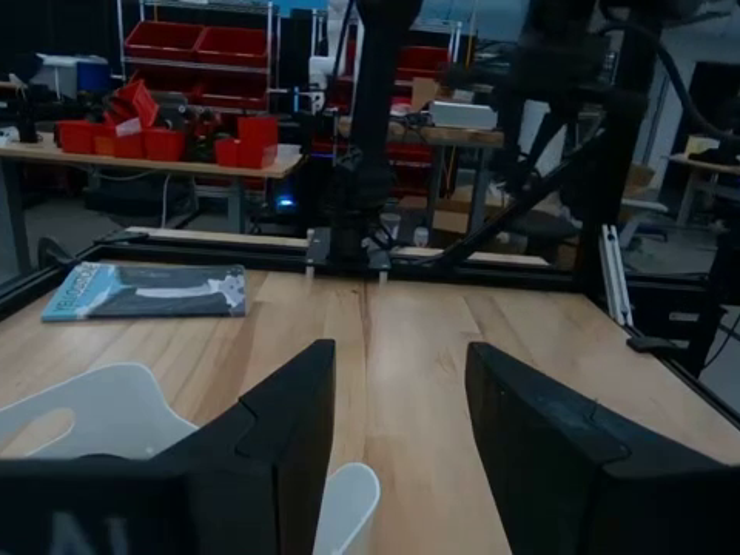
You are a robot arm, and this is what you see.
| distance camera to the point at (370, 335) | 22.2 inches. |
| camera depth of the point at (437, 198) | 92.3 inches. |
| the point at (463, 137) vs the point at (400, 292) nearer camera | The point at (400, 292). |
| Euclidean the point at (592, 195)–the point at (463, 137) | 45.2 inches. |
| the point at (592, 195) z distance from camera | 28.0 inches. |
